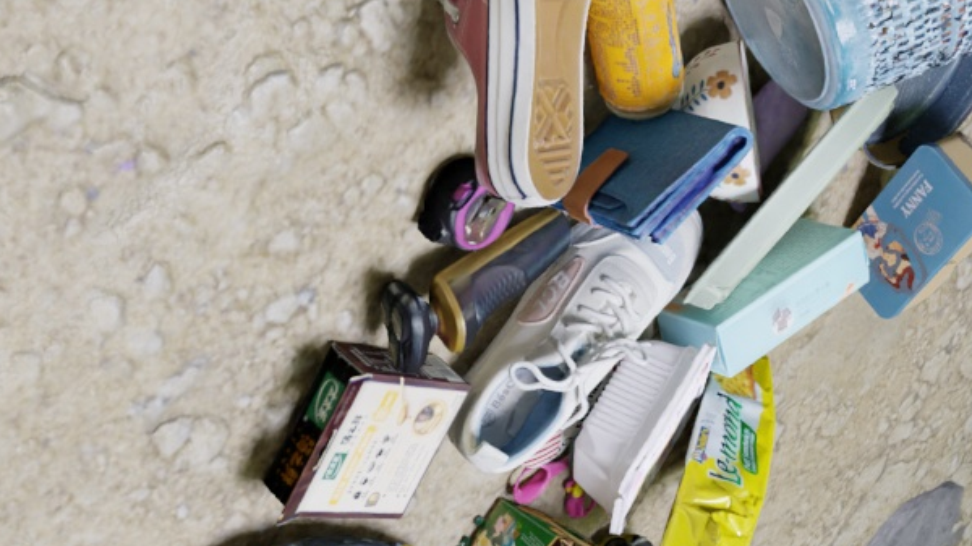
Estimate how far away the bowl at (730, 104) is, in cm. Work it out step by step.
Edge pixels: (714, 45), (731, 202)
True size across the line of sight ~ 11.1 cm
Apparent size = sqrt((731 - 714)**2 + (202 - 45)**2) = 158 px
Focal length ~ 1490 px
Distance from the camera = focal length * true size / apparent size = 1490 * 11.1 / 158 = 104.7 cm
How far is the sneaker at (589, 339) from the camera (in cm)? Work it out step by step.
Edge pixels: (695, 213), (496, 474)
True size across the line of sight ~ 22.9 cm
Apparent size = sqrt((695 - 496)**2 + (474 - 213)**2) = 328 px
Distance from the camera = focal length * true size / apparent size = 1490 * 22.9 / 328 = 104.0 cm
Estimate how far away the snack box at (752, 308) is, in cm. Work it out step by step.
Edge pixels: (681, 345), (856, 230)
True size across the line of sight ~ 17.1 cm
Apparent size = sqrt((856 - 681)**2 + (345 - 230)**2) = 209 px
Distance from the camera = focal length * true size / apparent size = 1490 * 17.1 / 209 = 121.9 cm
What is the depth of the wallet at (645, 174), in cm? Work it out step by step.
Edge pixels: (583, 151), (747, 151)
True size across the line of sight ~ 10.8 cm
Apparent size = 747 - 583 = 164 px
Distance from the camera = focal length * true size / apparent size = 1490 * 10.8 / 164 = 98.1 cm
